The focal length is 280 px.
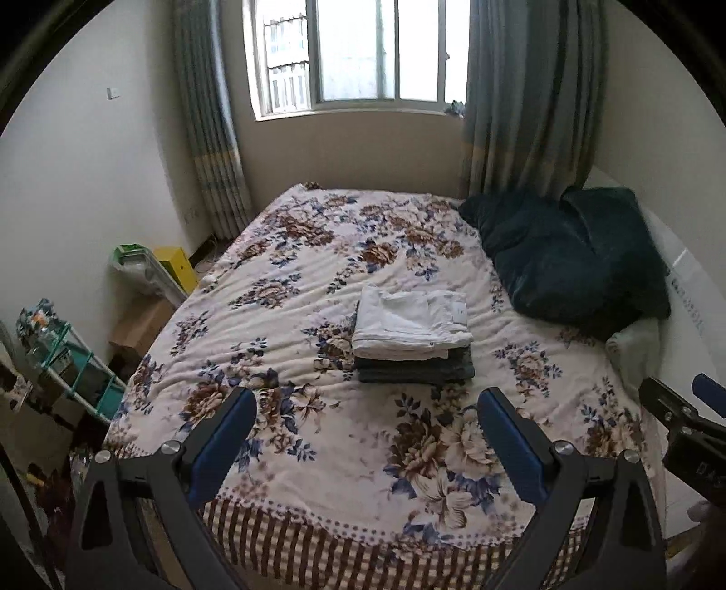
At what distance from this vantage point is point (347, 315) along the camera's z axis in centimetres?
84.9

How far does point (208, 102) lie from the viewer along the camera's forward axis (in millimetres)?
1236

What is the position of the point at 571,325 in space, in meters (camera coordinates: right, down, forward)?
(0.750, 0.068, 0.788)

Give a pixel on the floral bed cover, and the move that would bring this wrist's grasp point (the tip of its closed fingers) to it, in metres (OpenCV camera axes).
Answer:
[282,291], offset (-0.285, -0.088, 0.802)

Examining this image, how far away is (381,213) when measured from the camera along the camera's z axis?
1299 millimetres

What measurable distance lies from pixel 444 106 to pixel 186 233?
2.02m

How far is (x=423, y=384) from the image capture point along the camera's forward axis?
2.249 ft

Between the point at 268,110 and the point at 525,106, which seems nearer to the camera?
the point at 525,106

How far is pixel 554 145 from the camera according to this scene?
1.11 metres

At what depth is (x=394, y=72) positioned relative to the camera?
1.21 metres

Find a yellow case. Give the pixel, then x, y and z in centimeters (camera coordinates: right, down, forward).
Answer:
(175, 266), at (-114.7, -24.4, 138.7)

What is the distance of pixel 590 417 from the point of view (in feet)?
1.82

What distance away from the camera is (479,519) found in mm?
424

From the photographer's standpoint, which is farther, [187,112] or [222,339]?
[187,112]

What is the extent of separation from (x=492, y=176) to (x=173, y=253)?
77.88 inches

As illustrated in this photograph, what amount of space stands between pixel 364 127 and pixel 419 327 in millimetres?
1366

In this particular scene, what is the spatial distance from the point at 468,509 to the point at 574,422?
397 mm

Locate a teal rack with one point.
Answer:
(77, 368)

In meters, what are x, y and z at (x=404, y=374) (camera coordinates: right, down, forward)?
(0.100, 0.167, 0.663)

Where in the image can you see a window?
(354, 50)

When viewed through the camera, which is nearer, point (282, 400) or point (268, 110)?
point (282, 400)
